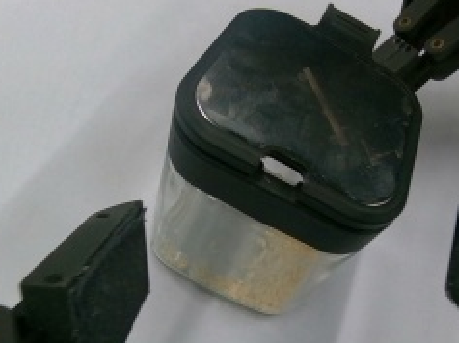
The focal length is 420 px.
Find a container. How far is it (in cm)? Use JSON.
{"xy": [297, 118], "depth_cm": 12.7}
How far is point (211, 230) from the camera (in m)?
0.140
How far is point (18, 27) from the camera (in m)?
0.224
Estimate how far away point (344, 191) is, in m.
0.120
